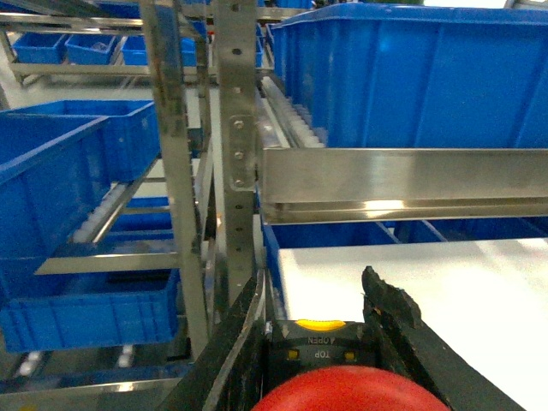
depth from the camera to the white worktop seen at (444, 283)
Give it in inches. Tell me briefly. Roughly 18.8 in.
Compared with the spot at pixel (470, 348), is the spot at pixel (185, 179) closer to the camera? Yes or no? No.
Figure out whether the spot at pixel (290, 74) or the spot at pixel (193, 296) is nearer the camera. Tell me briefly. Going with the spot at pixel (193, 296).
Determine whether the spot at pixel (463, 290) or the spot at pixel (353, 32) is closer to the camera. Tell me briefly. The spot at pixel (353, 32), it seems.
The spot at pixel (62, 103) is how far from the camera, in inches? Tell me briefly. The depth is 43.6 in.
